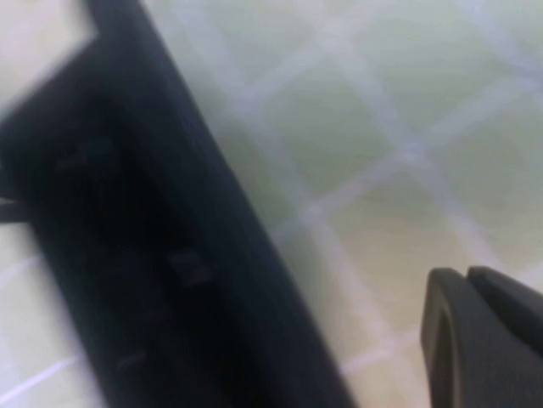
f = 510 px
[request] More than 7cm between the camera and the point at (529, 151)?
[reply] yes
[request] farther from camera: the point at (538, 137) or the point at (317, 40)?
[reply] the point at (317, 40)
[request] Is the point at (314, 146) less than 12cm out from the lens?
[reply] no
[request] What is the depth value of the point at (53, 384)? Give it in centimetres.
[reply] 22.8cm
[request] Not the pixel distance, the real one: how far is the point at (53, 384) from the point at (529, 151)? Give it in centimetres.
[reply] 21.3cm
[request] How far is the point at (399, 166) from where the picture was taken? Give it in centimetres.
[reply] 19.3cm
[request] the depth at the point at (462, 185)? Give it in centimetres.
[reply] 18.3cm
